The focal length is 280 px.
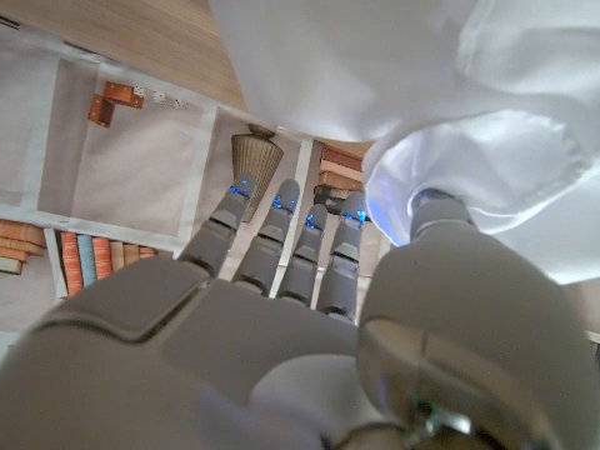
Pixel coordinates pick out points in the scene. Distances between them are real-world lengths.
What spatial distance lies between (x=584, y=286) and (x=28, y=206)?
1.009 meters

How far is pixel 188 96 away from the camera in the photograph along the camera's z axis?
1.311ft

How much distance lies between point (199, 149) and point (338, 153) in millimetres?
213

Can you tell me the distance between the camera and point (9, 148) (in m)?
0.365

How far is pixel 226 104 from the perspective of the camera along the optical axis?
1.338ft

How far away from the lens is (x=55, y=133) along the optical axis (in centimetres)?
37.3

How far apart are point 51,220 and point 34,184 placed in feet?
0.154

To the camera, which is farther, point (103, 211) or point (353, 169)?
point (353, 169)

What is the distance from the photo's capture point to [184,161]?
405 millimetres

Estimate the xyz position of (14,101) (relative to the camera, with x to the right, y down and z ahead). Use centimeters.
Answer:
(-36.0, -14.3, 36.3)

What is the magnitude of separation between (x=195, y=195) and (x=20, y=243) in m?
0.229

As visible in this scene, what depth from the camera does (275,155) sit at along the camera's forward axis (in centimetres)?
43.2

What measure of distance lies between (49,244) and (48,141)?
0.410ft

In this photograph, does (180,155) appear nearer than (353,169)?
Yes

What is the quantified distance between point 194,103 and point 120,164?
12.8 cm

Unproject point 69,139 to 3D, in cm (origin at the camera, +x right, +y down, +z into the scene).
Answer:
(-30.4, -10.4, 37.6)

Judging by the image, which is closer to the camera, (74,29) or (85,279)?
(74,29)

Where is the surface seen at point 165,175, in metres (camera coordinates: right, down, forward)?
(-0.190, -0.065, 0.401)

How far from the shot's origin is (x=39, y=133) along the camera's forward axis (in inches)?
14.55

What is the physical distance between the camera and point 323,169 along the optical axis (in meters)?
0.449

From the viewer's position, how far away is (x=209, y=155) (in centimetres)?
41.1
